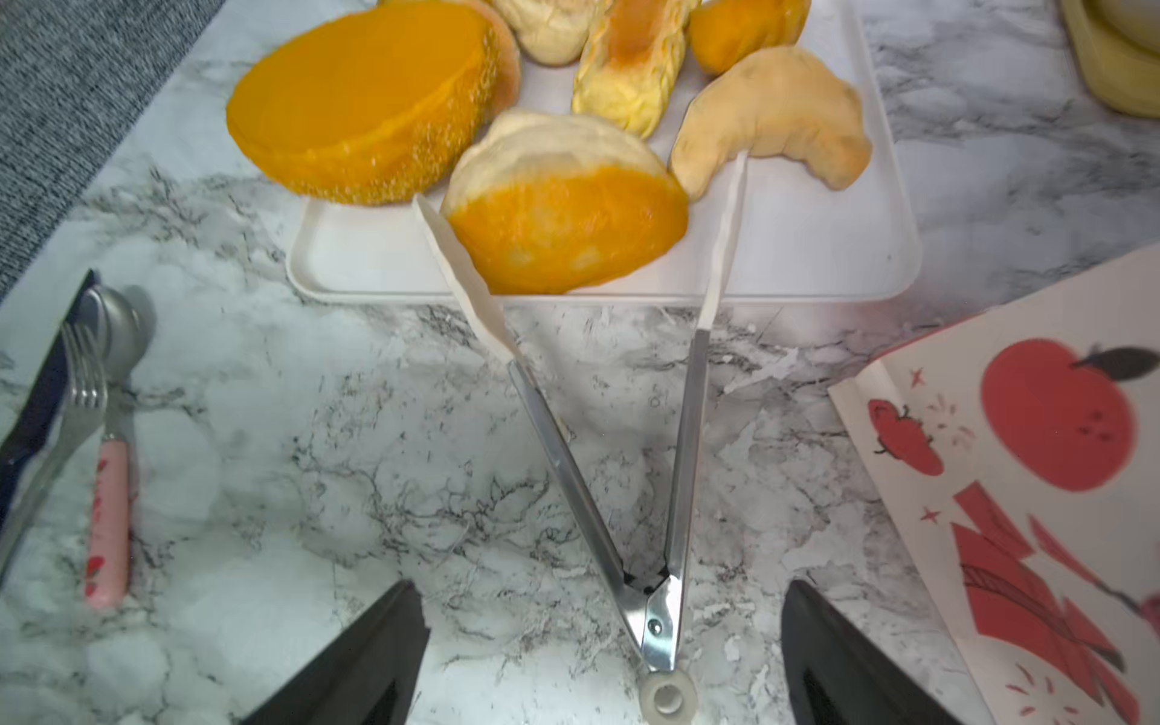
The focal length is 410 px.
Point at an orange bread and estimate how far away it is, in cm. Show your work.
Position in the image: (356, 114)
Opposite edges: (249, 157), (499, 59)
Apparent span = √((499 − 249)² + (157 − 59)²) = 269 px
Physical span ≈ 15.2 cm
Distance from the camera = focal length × physical span ÷ apparent span = 410 × 15.2 ÷ 269 = 23.2 cm
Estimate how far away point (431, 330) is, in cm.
24.2
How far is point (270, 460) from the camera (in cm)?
22.2
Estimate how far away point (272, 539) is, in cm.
20.8
